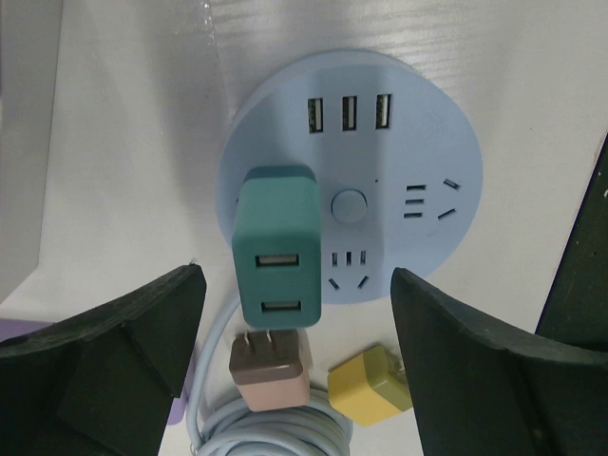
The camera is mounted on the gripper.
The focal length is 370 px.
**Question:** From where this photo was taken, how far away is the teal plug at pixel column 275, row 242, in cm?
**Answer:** about 10.4 cm

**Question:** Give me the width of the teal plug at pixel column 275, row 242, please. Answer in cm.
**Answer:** about 2.5 cm

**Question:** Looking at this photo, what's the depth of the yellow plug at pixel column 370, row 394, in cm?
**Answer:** about 22.2 cm

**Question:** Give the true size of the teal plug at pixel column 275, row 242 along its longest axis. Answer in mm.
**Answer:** about 57 mm

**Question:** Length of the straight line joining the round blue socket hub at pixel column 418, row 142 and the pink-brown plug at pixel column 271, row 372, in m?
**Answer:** about 0.146 m

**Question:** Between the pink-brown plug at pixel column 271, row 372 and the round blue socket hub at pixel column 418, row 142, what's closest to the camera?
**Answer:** the round blue socket hub

